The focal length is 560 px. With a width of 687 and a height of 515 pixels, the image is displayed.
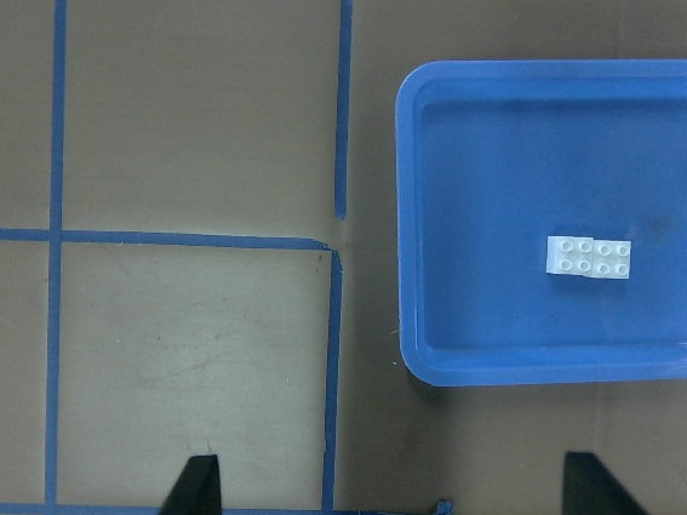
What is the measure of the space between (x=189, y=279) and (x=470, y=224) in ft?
0.814

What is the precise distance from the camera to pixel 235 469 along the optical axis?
494 mm

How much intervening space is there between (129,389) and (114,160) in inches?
7.77

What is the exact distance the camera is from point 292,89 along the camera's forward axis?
482 mm

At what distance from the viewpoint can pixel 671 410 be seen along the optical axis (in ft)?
1.639

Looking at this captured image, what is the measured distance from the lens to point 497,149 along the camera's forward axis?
486 mm

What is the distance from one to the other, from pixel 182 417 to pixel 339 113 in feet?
0.975

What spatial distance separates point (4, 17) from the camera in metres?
0.474

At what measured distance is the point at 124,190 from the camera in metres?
0.483

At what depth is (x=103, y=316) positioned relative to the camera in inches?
19.15

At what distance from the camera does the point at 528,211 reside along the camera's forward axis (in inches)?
19.27

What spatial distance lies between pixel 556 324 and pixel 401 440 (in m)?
0.171

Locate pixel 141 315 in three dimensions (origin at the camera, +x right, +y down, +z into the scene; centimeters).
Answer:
(-17.4, 5.0, 48.7)

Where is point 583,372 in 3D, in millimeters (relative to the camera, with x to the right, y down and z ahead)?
(202, 97, 469)

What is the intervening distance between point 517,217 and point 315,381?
228mm

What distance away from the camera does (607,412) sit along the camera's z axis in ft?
1.636

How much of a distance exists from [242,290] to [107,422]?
6.47 inches

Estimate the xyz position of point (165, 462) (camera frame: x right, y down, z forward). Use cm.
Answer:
(-15.5, 17.9, 49.2)
